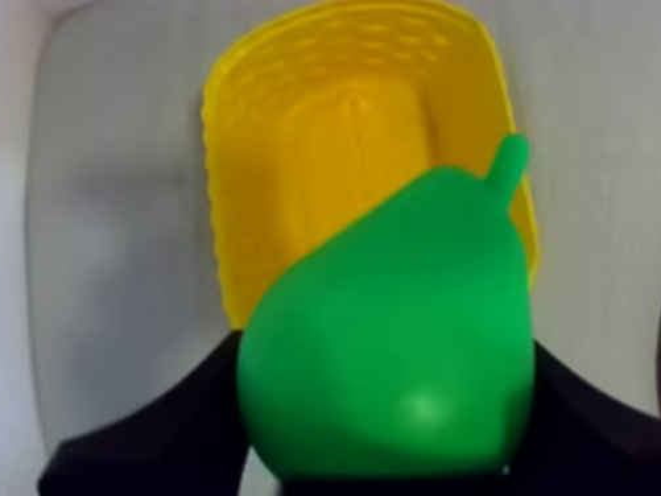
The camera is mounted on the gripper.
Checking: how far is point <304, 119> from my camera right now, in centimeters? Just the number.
41
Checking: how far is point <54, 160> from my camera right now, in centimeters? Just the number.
44
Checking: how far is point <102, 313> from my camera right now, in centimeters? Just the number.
43
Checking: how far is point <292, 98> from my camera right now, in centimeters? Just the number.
40
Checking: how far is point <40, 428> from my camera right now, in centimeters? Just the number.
44
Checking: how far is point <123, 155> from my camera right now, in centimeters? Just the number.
44
